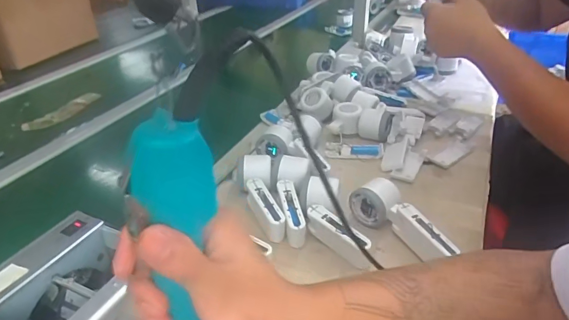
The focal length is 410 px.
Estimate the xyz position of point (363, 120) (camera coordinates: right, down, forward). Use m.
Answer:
(0.160, -0.081, 0.831)

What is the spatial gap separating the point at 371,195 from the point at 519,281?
0.250 metres

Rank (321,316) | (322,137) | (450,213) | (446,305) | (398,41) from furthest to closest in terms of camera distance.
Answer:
1. (398,41)
2. (322,137)
3. (450,213)
4. (446,305)
5. (321,316)

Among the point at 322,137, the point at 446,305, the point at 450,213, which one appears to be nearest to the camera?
the point at 446,305

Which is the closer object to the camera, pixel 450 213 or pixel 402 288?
pixel 402 288

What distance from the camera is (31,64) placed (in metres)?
1.238

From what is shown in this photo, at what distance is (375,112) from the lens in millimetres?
828

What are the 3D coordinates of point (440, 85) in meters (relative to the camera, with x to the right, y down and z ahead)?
(0.384, -0.182, 1.008)

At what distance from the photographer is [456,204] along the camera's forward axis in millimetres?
638

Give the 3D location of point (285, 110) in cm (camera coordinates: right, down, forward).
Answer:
(0.2, -11.2, 91.8)

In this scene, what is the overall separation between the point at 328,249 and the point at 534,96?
0.350 metres

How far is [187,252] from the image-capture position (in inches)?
9.12

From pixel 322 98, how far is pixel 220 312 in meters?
0.665

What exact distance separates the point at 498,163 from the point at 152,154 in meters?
0.761

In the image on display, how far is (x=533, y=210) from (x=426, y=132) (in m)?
0.244

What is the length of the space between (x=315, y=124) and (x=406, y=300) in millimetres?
499

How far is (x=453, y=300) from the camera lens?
1.071 ft

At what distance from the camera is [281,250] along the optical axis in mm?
557

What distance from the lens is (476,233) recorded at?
58.5 centimetres

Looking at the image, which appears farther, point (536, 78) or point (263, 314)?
point (536, 78)

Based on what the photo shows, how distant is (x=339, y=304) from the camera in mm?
302

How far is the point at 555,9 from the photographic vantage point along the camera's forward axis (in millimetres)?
898

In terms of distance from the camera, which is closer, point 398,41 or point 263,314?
point 263,314
